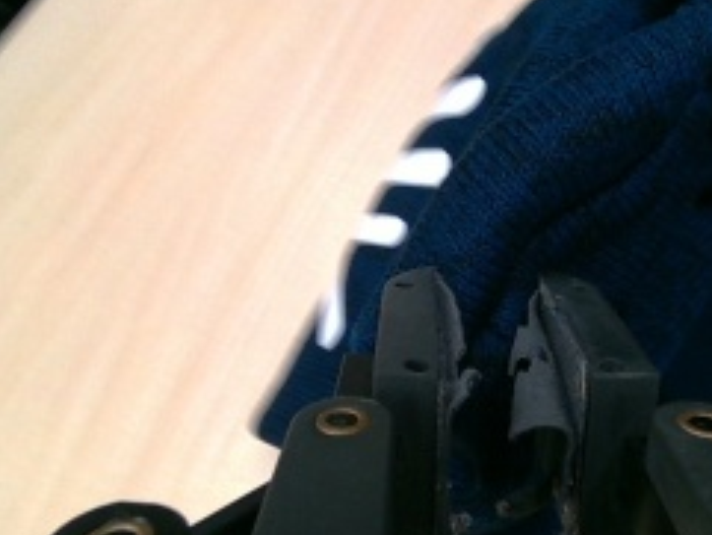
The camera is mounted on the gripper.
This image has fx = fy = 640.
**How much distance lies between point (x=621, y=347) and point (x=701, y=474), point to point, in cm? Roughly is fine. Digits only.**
2

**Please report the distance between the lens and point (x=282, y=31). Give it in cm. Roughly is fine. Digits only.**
33

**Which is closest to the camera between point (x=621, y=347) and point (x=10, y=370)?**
point (x=621, y=347)

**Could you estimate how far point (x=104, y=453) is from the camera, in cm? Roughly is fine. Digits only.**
25

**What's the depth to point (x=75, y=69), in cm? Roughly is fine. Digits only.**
39

